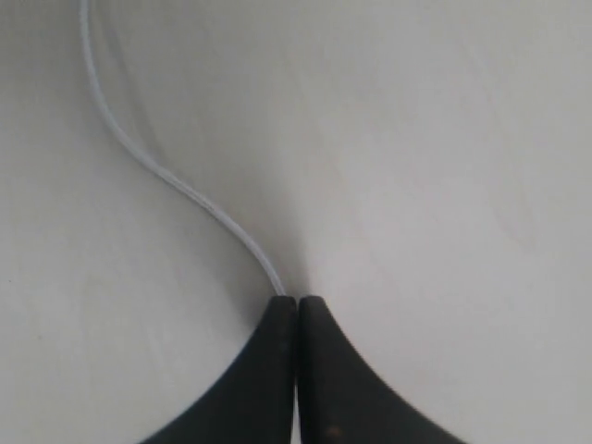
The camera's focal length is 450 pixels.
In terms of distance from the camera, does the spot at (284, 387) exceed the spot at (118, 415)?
Nope.

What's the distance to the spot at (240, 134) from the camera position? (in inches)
5.2

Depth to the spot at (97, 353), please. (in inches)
4.8

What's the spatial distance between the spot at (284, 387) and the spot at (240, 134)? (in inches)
3.0

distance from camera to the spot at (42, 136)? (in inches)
5.0

